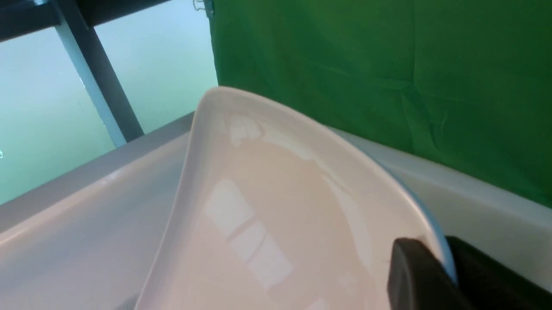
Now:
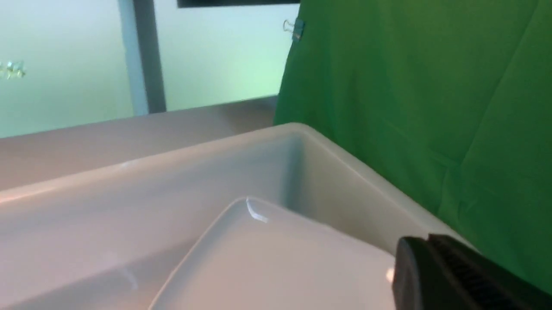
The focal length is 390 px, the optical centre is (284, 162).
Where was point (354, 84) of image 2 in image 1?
[280, 39]
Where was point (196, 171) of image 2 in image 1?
[139, 190]
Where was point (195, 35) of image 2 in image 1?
[149, 60]
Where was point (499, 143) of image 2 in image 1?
[444, 39]
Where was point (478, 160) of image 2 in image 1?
[430, 69]
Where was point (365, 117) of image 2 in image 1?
[303, 71]
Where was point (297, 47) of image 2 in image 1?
[215, 22]
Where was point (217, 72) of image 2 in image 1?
[186, 89]
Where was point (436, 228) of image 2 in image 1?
[413, 165]
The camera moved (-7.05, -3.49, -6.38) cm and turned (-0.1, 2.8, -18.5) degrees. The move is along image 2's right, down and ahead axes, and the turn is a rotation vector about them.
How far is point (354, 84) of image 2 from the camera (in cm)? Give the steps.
Same point in image 1: (280, 39)
Lens distortion: small
Corrected for the turn = (280, 39) rotated by (0.1, -2.8, 18.5) degrees = (301, 40)
Parallax in x = 301 − 354 = -53 px
Pixels from centre = 301 − 284 = 17 px
Depth = (focal length × move right − pixels from centre × move ahead) ÷ parallax = (390 × (-7.05) − 17 × (-6.38)) ÷ (-53) = (-2749.5 − (-108.46)) ÷ (-53) = -2641.04 ÷ (-53) = 49.8 cm
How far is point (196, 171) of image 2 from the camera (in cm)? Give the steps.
Same point in image 1: (139, 190)
Lens distortion: small
Corrected for the turn = (139, 190) rotated by (0.1, -2.8, 18.5) degrees = (116, 138)
Parallax in x = 116 − 196 = -80 px
Pixels from centre = 116 − 284 = -168 px
Depth = (focal length × move right − pixels from centre × move ahead) ÷ parallax = (390 × (-7.05) − (-168) × (-6.38)) ÷ (-80) = (-2749.5 − 1071.84) ÷ (-80) = -3821.34 ÷ (-80) = 47.8 cm
